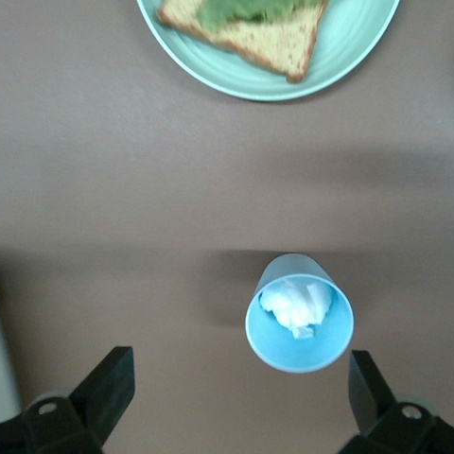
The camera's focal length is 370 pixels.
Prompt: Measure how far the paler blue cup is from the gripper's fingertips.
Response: 13.7cm.

